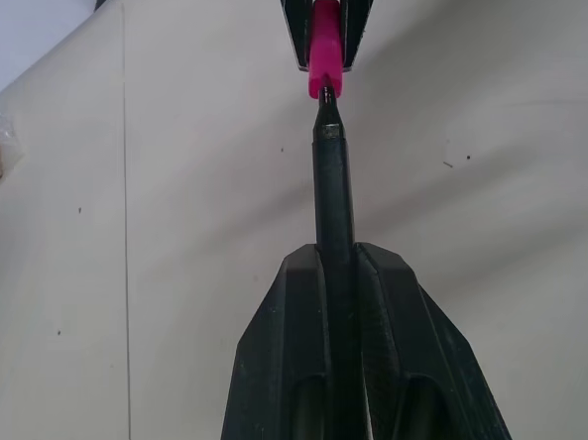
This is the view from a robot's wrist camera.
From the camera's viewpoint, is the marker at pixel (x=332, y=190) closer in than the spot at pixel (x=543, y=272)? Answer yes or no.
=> yes
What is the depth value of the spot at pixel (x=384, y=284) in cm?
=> 7.2 cm
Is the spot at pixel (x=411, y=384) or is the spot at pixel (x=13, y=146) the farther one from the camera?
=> the spot at pixel (x=13, y=146)
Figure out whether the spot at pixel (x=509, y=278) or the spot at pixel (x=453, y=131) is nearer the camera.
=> the spot at pixel (x=509, y=278)
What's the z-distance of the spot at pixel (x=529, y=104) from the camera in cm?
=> 19.2 cm
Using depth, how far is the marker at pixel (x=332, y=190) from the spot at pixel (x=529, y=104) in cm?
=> 15.4 cm
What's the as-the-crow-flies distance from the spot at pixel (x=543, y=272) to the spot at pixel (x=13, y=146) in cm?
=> 63.9 cm
